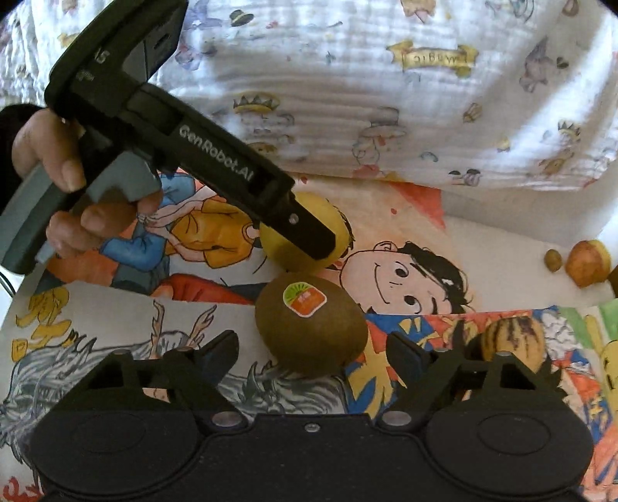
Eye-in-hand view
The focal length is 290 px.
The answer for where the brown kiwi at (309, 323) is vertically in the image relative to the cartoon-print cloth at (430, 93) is down.
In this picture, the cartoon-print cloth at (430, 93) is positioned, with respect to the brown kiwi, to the right.
